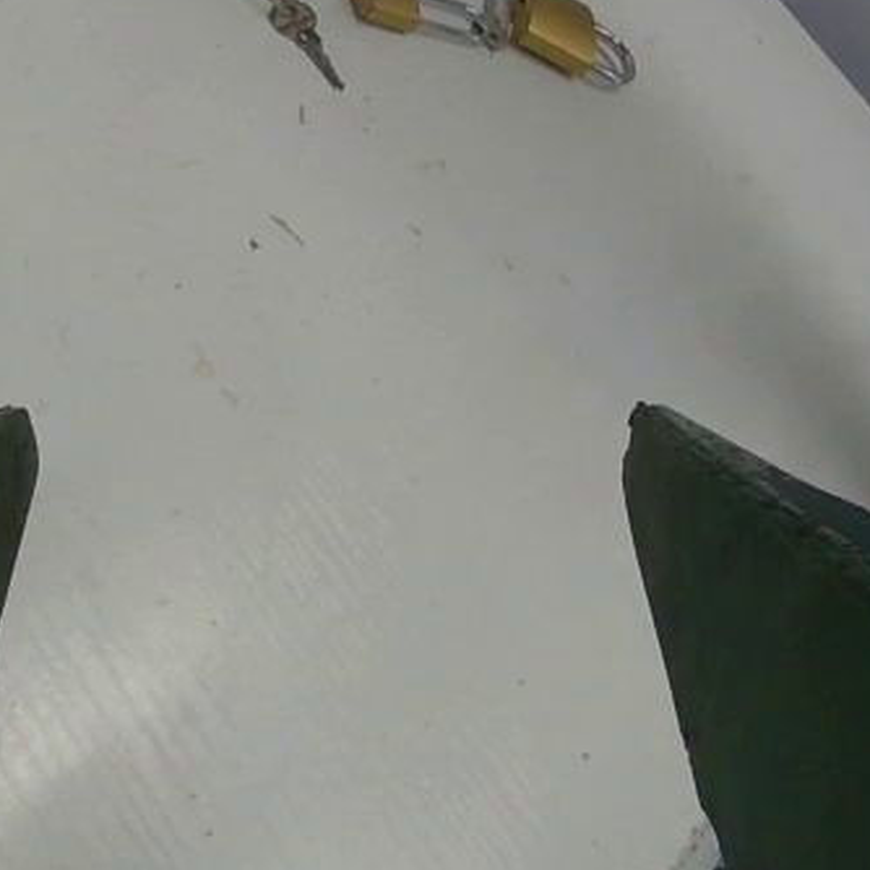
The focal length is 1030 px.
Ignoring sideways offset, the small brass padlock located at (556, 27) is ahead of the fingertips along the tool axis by 329 mm.
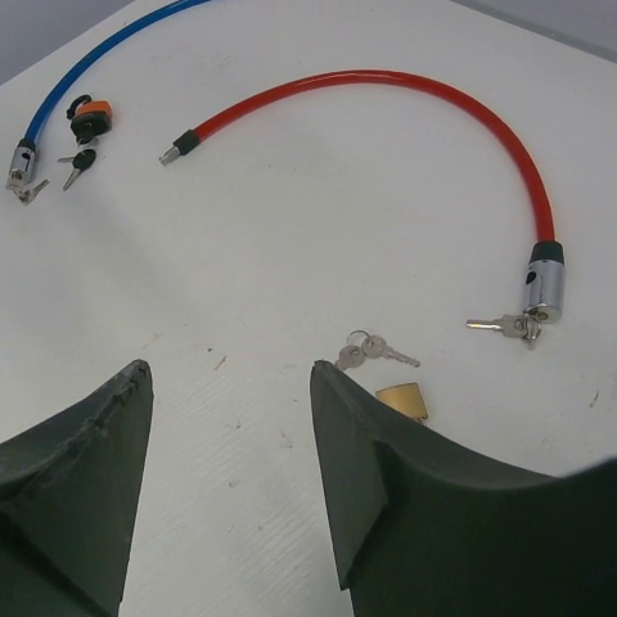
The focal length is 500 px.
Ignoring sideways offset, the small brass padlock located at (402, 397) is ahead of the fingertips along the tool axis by 94 mm.
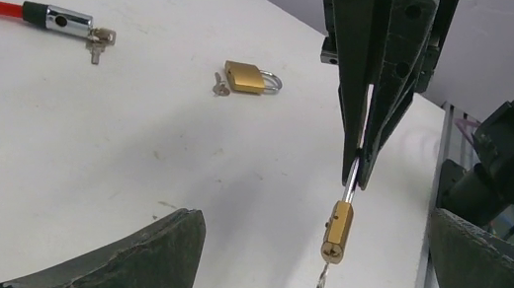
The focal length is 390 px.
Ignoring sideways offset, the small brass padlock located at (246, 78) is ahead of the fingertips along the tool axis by 305 mm.
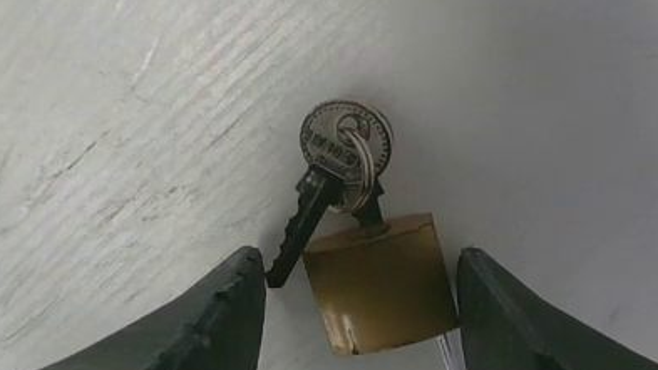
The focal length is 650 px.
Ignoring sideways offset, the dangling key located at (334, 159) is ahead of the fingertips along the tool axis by 11 mm.
